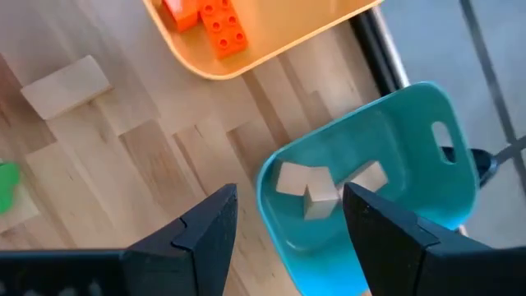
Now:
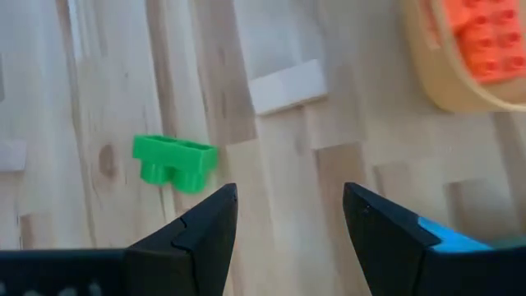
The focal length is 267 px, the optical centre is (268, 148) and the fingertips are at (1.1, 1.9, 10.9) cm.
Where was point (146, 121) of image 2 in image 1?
out of view
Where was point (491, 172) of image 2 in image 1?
[253, 115]
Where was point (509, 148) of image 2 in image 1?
[258, 96]
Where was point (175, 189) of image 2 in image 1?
out of view
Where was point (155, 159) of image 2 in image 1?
out of view
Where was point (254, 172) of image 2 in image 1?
[66, 171]
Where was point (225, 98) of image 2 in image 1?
[2, 108]
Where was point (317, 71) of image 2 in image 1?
[95, 67]
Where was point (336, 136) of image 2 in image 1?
[134, 118]
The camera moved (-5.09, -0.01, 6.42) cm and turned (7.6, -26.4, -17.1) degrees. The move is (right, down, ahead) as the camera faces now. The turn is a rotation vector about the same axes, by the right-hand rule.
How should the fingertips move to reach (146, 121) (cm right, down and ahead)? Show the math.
In image 1: out of view, so can't triangulate
Estimated depth ~ 25.8 cm
Right of the camera = (x - centre x) * depth / focal length = (146 - 268) * 25.8 / 267 = -11.8 cm
Down from the camera = (y - centre y) * depth / focal length = (121 - 148) * 25.8 / 267 = -2.6 cm
From the fingertips = (right, down, depth) - fingertips = (-11.8, -2.6, 25.8) - (1.1, 1.9, 10.9) = (-12.9, -4.5, 14.9) cm
Would closing now pinch that exact spot? no
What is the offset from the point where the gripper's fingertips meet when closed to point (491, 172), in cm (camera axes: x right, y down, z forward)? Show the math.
In image 1: (253, 115)
Lens distortion: small
Without the rotation = (253, 115) rotated by (-7.6, 26.4, 17.1) degrees = (386, 166)
Shift in x = 386 - 491 = -105 px
Pixels from centre = 386 - 268 = 118 px
Depth = (focal length * move right - pixels from centre * move ahead) / shift = (267 * (-5.09) - 118 * 6.42) / (-105) = (-1359.03 - 757.56) / (-105) = -2116.59 / (-105) = 20.2 cm
Right of the camera ~ 17.2 cm
Down from the camera ~ 1.8 cm
From the fingertips = (right, down, depth) - fingertips = (17.2, 1.8, 20.2) - (1.1, 1.9, 10.9) = (16.1, -0.1, 9.3) cm
Would closing now pinch that exact spot? no
